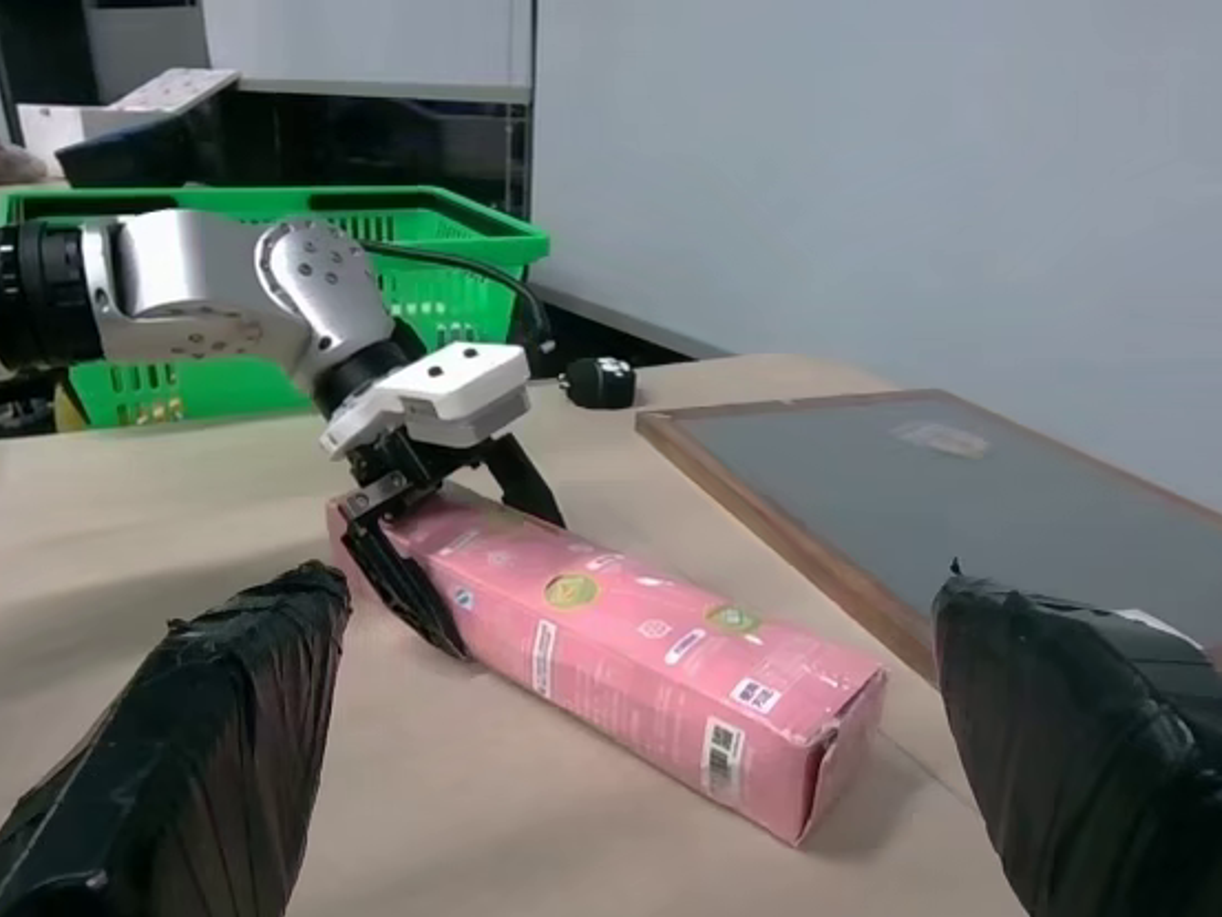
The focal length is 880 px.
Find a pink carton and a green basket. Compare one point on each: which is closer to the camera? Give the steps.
Pink carton: pixel (759, 712), depth ~ 28.9 cm
Green basket: pixel (449, 303), depth ~ 69.2 cm
Depths: 28.9 < 69.2
Closer: pink carton
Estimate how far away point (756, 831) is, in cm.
28.9
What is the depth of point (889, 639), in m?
0.398
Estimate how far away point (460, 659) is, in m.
0.365
